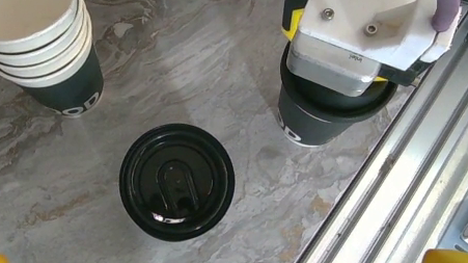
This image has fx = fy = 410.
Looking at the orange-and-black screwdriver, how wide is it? I'd need a view that shows the orange-and-black screwdriver, and this one doesn't.
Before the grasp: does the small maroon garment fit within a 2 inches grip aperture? I can't answer that: there isn't a small maroon garment in the photo.
